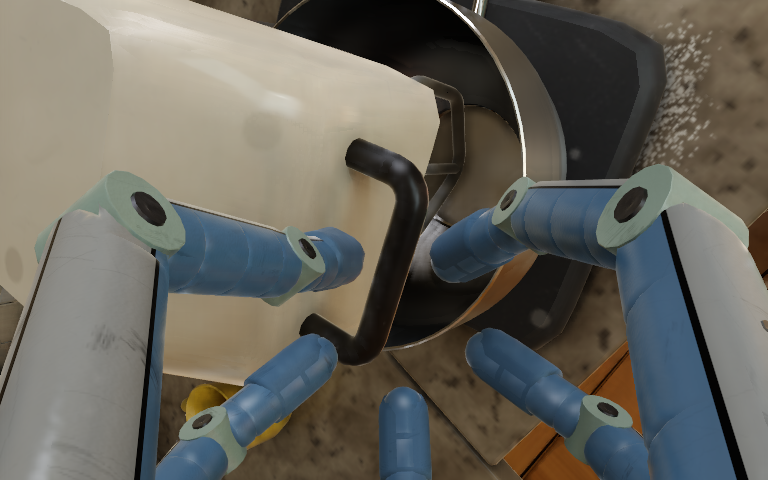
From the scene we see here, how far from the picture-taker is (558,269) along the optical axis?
1.403ft

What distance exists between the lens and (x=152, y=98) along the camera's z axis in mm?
178

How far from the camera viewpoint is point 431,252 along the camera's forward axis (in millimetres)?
160

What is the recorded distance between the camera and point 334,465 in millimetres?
622

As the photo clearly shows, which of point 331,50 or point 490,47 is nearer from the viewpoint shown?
point 331,50

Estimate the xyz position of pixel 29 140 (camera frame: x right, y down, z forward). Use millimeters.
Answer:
(-123, -35, 209)

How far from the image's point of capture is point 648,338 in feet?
0.205

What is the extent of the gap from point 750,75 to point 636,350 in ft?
1.293

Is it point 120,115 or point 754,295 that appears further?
point 120,115

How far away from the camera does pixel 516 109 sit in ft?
0.890

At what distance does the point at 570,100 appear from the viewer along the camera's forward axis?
0.409 metres

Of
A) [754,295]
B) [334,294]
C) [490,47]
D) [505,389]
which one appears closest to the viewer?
[754,295]

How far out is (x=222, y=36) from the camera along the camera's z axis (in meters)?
0.182

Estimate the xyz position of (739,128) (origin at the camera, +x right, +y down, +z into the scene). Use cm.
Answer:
(22.9, -7.2, 38.7)

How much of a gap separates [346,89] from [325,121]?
1.6 cm

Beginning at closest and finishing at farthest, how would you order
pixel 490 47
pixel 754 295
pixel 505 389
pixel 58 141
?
pixel 754 295 < pixel 505 389 < pixel 58 141 < pixel 490 47

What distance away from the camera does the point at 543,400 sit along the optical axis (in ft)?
0.499

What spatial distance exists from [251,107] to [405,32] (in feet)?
0.776

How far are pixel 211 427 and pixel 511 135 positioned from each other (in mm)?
332

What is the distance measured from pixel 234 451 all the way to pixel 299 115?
98 mm

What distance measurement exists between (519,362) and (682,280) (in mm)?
99

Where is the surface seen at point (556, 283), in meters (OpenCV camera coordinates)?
(0.124, 0.031, 0.430)

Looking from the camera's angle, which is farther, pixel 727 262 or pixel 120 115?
pixel 120 115
